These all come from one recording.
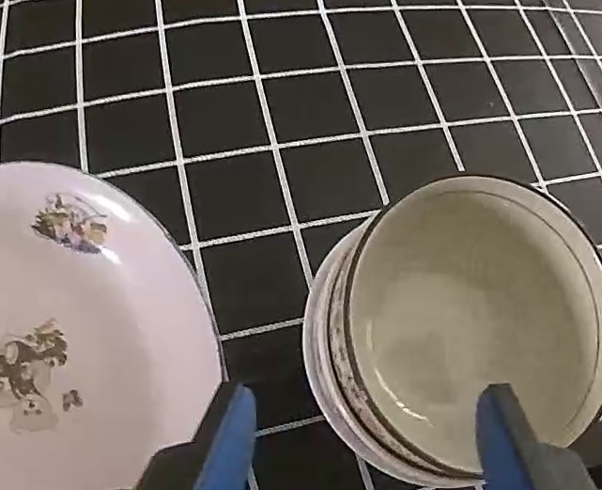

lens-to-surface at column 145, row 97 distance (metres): 0.284
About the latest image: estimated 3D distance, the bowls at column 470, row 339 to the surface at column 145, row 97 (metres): 0.200
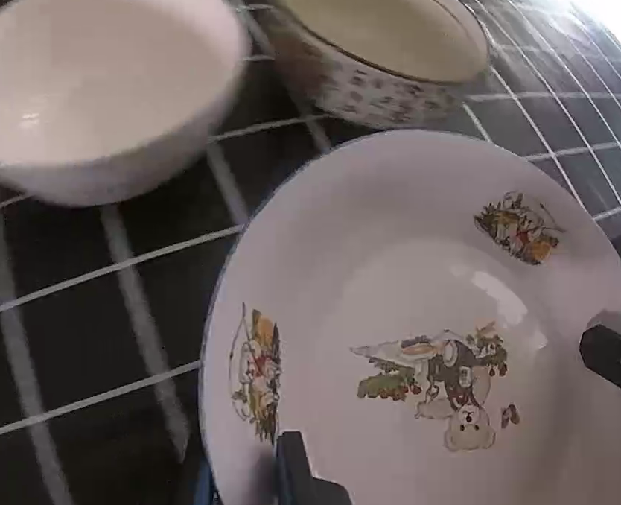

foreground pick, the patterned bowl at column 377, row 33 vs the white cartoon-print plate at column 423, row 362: white cartoon-print plate
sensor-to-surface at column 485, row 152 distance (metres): 0.152
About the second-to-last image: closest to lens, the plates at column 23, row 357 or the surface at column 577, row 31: plates at column 23, row 357
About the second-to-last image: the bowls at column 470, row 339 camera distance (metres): 0.193
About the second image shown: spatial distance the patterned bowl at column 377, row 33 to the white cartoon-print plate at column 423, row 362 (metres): 0.154
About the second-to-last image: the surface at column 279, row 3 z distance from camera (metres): 0.322
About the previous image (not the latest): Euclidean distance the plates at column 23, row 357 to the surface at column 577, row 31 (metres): 0.398
